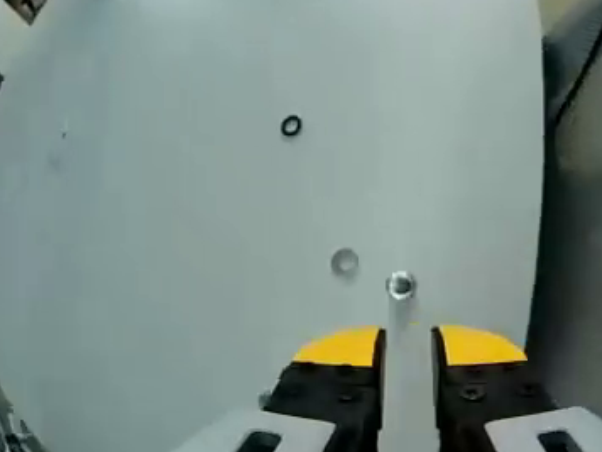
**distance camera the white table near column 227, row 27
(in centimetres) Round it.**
Roughly 36 centimeters.

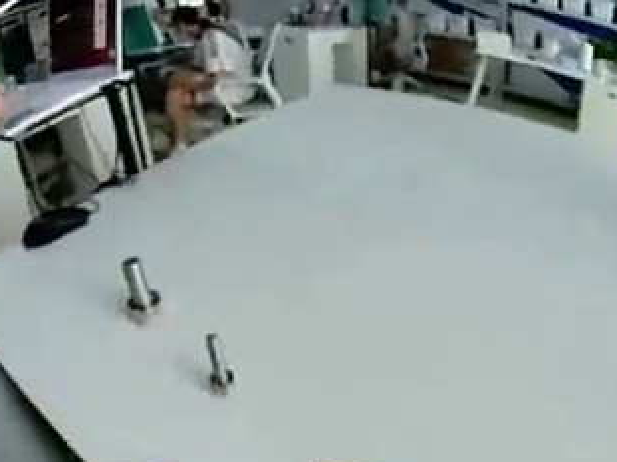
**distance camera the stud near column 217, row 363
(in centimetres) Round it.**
Roughly 31 centimeters.

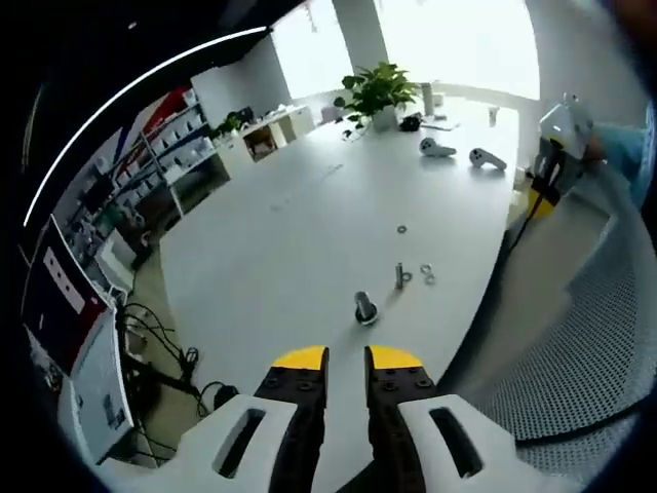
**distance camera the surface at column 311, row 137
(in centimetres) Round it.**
Roughly 117 centimeters.

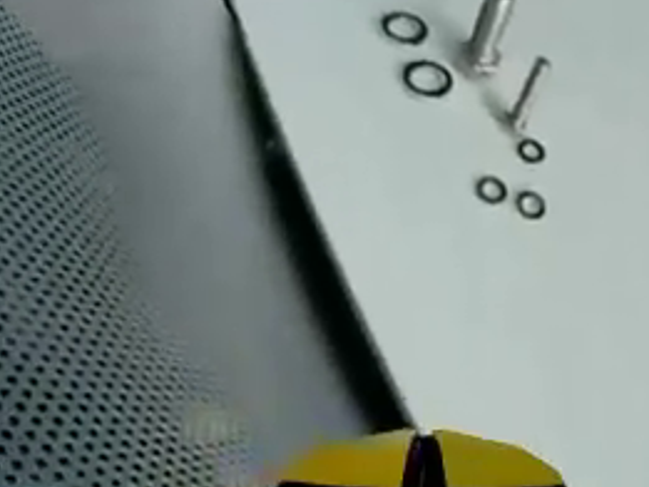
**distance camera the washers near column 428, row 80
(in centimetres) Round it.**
Roughly 33 centimeters.

